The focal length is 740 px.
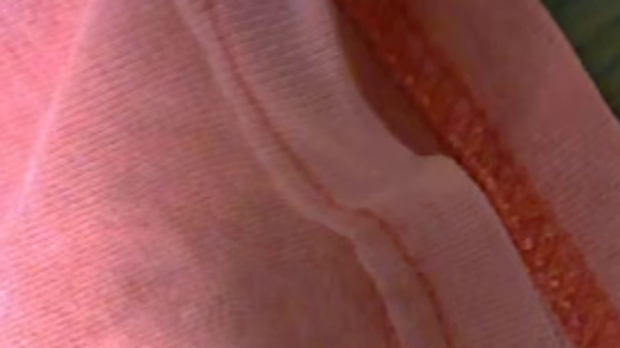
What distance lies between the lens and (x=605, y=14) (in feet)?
0.27

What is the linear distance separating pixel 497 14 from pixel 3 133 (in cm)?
6.6

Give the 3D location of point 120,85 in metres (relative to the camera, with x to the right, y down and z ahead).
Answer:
(-0.023, -0.011, 0.099)

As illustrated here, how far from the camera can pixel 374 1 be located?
8.8 centimetres

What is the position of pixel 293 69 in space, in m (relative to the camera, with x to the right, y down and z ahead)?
(-0.001, -0.012, 0.091)

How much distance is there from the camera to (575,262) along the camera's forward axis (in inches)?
3.31

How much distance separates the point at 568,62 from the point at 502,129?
0.035 feet

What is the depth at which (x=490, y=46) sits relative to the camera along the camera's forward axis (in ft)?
0.28

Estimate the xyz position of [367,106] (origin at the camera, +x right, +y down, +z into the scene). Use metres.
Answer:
(0.007, -0.008, 0.090)

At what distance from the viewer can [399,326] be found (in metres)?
0.09

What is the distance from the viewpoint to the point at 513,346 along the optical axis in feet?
0.29

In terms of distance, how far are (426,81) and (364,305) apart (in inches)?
1.14

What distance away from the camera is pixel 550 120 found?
0.273ft

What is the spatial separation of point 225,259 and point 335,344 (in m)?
0.02

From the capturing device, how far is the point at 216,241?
97mm

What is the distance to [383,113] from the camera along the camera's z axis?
0.296 ft
